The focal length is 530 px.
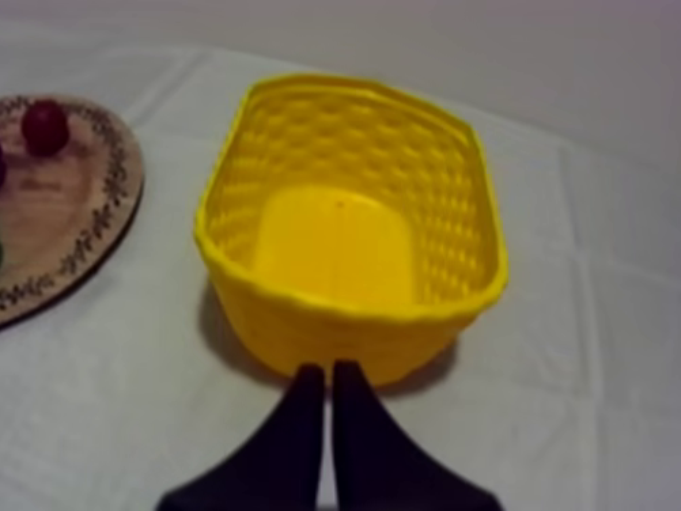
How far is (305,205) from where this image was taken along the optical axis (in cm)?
44.7

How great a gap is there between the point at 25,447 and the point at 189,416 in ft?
0.361

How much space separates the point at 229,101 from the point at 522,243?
0.333m

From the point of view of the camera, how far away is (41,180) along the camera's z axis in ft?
1.364

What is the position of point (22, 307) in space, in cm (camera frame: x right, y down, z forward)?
(-22.2, 3.6, 32.0)

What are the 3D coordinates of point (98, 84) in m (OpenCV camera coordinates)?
(-0.272, -0.191, 0.528)

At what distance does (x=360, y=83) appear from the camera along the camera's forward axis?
15.85 inches

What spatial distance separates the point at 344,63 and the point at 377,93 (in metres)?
0.234

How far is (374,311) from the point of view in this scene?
256 millimetres

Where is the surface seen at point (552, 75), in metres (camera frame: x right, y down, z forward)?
(0.257, -0.220, 0.581)

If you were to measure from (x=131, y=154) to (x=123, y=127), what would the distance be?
0.150ft

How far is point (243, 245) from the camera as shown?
380 mm

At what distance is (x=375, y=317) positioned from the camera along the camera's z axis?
0.836 feet

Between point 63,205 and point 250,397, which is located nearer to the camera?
point 250,397

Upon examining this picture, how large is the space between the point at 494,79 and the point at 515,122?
0.062 m

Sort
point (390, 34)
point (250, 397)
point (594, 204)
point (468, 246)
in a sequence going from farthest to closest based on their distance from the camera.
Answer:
1. point (390, 34)
2. point (594, 204)
3. point (468, 246)
4. point (250, 397)

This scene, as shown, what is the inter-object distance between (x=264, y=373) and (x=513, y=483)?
0.180 m

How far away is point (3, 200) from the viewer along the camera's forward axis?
391 mm

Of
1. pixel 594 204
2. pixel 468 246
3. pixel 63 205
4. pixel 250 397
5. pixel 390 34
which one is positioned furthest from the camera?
pixel 390 34

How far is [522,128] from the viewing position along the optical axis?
0.611 metres

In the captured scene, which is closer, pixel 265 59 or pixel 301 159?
pixel 301 159

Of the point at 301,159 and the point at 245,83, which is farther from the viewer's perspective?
the point at 245,83

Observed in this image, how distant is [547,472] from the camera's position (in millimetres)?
318
